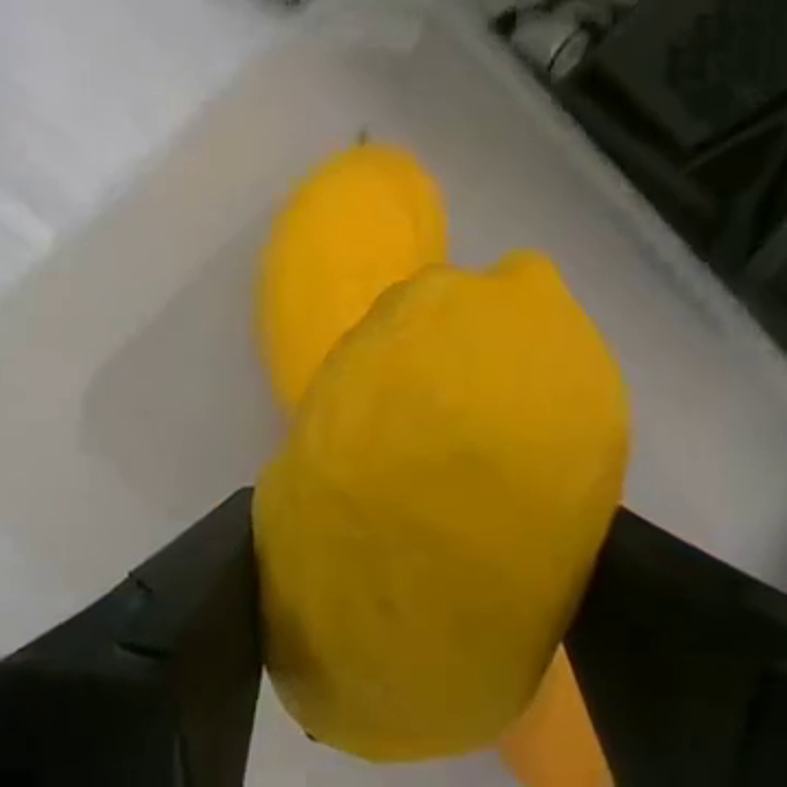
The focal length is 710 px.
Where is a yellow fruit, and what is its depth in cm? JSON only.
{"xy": [357, 226], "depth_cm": 15.1}
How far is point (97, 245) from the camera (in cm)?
19.1
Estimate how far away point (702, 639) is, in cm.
6.7
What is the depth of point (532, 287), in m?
0.084
